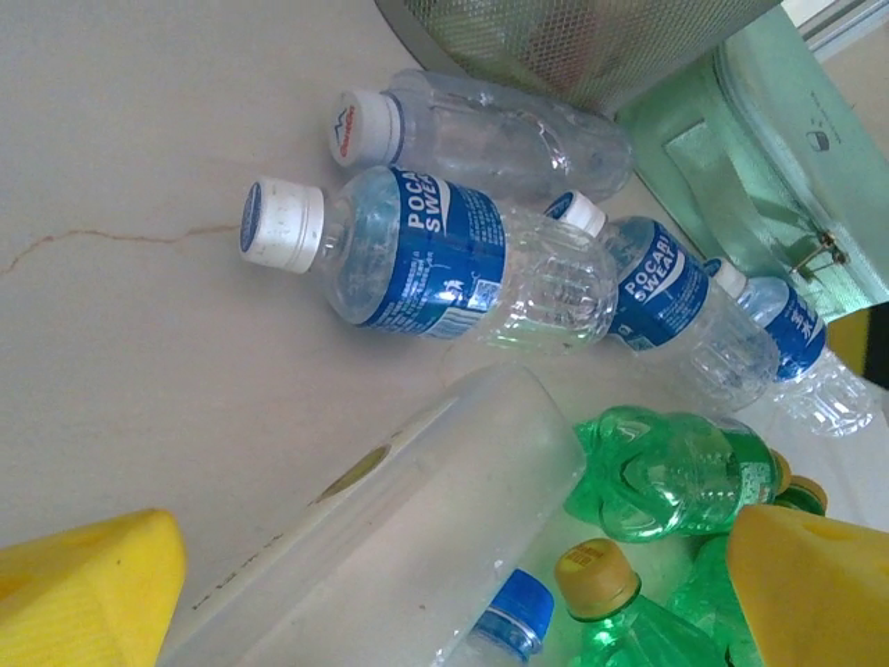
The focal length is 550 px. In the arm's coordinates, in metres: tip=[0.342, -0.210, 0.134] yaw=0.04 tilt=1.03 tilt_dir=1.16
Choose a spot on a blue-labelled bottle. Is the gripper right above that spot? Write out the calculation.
Blue-labelled bottle: at (411, 253)
Going straight down, the gripper lands at: (306, 552)
Gap right in the picture ≈ 0.022 m
Gap up in the picture ≈ 0.094 m
Picture right, in the arm's axes = (cos(yaw), sin(yaw)) = (cos(0.04), sin(0.04)) = (0.999, 0.040)
Picture up, in the arm's axes = (-sin(yaw), cos(yaw)) = (-0.040, 0.999)
Move = gap right · picture right + gap up · picture up = 0.022 · (0.999, 0.040) + 0.094 · (-0.040, 0.999) = (0.018, 0.095) m
New position = tip + move = (0.342, -0.210) + (0.018, 0.095) = (0.360, -0.115) m
Distance to move = √(0.018² + 0.095²) = 0.097 m
Lined up (within 0.02 m)? 0.097 ≥ 0.02, so no
